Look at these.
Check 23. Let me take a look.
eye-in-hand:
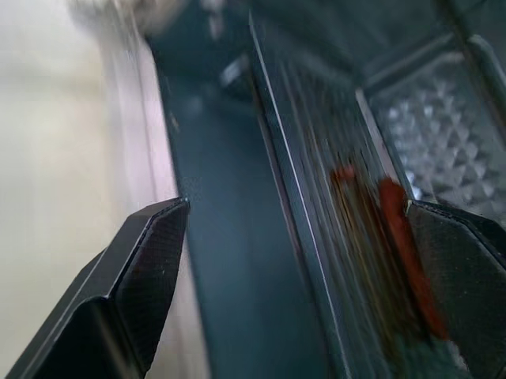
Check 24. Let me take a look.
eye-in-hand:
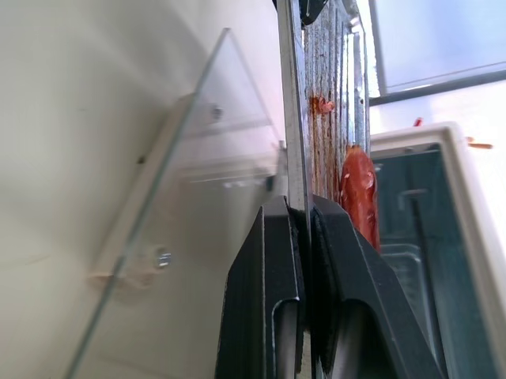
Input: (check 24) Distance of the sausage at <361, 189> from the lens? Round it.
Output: Maybe 5in.
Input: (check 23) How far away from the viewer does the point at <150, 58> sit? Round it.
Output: I'd say 7in.
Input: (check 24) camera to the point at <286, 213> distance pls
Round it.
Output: The depth is 3in.
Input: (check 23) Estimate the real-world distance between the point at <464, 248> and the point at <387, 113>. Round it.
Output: About 8in, straight-line.
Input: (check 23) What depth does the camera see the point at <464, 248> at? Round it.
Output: Depth: 3in.
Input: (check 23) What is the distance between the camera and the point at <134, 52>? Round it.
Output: The point at <134, 52> sits about 7in away.
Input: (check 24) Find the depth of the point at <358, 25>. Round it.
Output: That's 9in.
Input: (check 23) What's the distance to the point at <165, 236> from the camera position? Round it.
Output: 3in from the camera.
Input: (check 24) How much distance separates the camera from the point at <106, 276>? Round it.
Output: Estimated at 6in.
